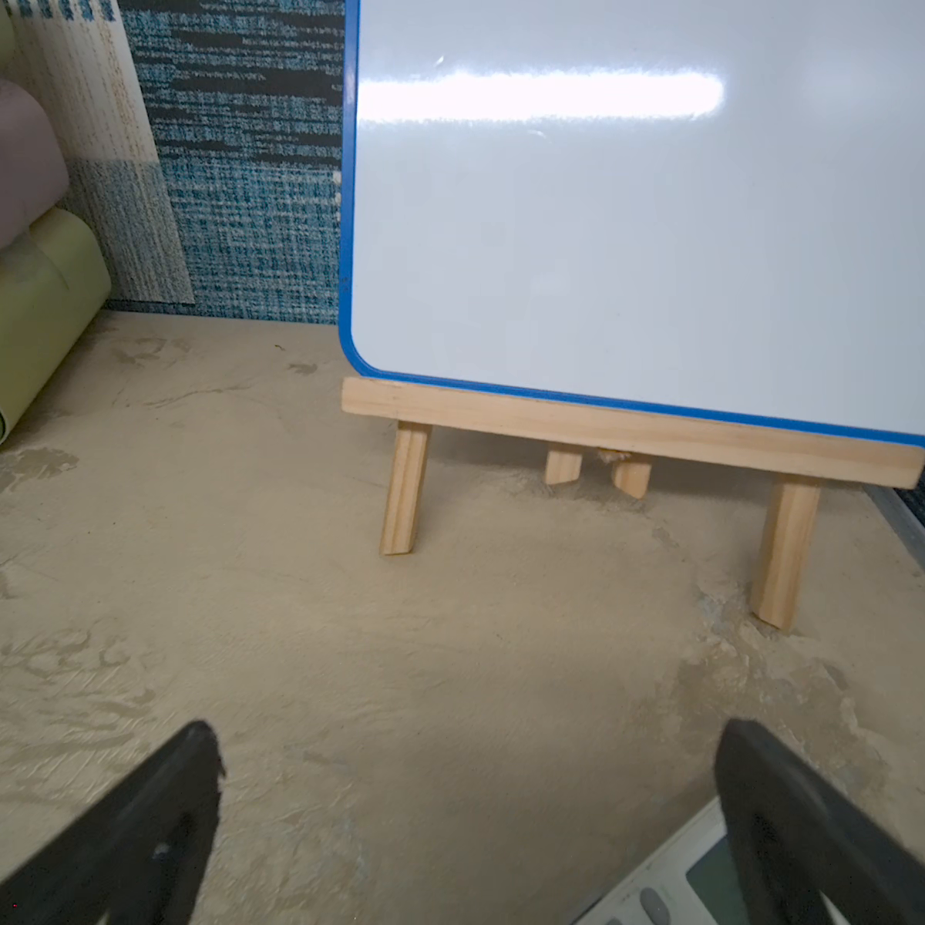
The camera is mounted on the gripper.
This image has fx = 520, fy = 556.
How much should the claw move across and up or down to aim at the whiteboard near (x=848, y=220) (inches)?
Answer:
5.3 to the right and 3.0 up
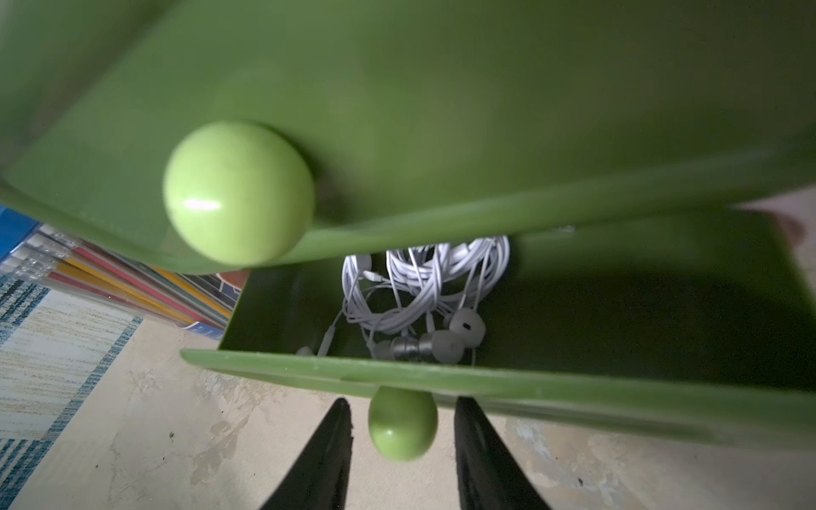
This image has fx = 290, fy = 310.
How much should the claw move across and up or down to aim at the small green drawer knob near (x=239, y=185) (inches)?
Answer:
1.0 to the left and 3.0 up
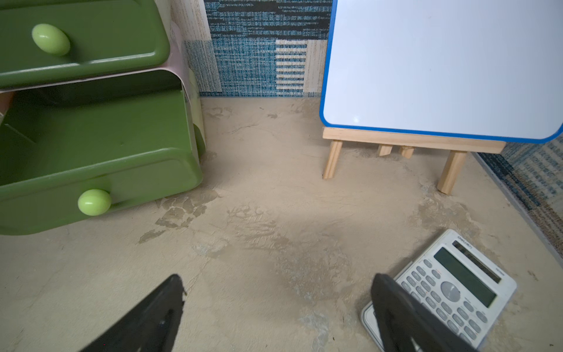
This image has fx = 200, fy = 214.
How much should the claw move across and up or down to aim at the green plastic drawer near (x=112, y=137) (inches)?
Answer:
9.2 to the left and 0.3 up
